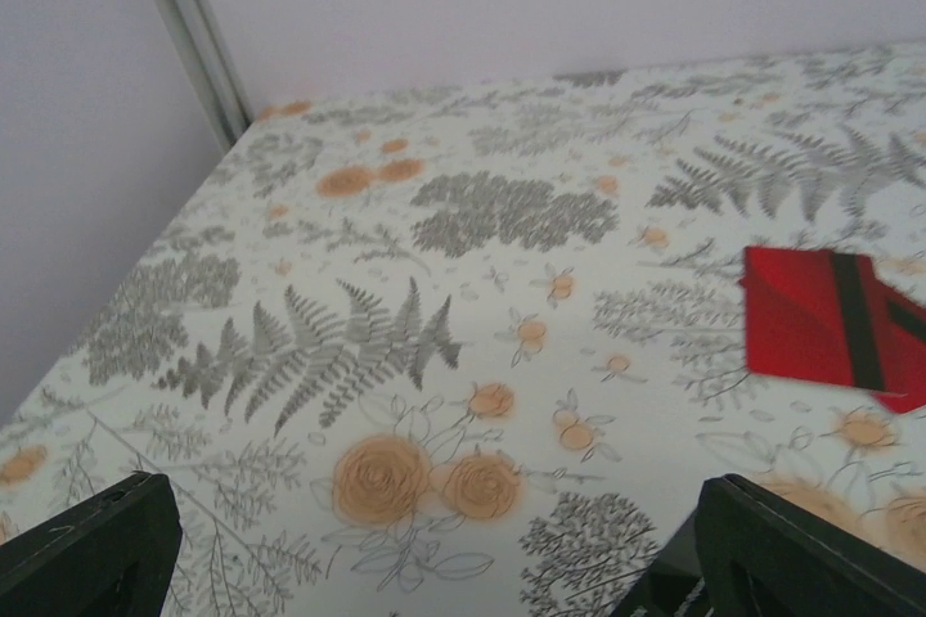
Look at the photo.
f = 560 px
Operator: How far should the end effector advance along its axis to be level with the red card @ x=819, y=330? (Unit: centimeters) A rough figure will do. Tell me briefly.
Robot: It's 14 cm.
Operator: Would the gripper have to move left or right to meet the red card @ x=819, y=330? Tell me briefly.
Robot: That's right.
